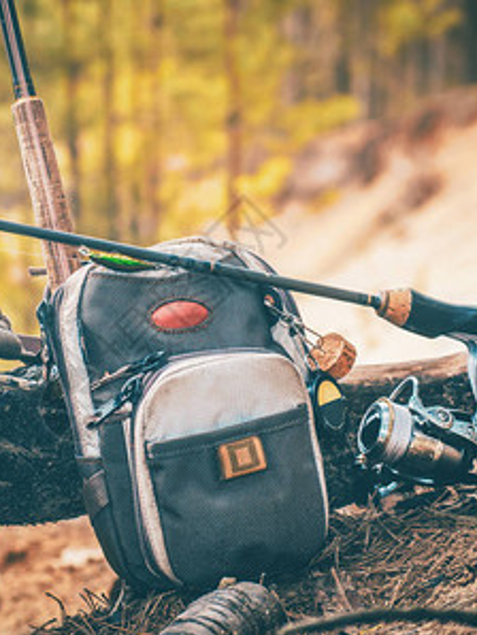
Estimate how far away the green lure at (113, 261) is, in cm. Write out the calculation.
Edges: (79, 251), (154, 269)
Real span ≈ 24.6 cm
Apparent span = √((154 - 79)² + (269 - 251)²) = 77 px
Focal length ≈ 660 px
Depth = focal length × real span / apparent span = 660 × 24.6 / 77 = 210.9 cm
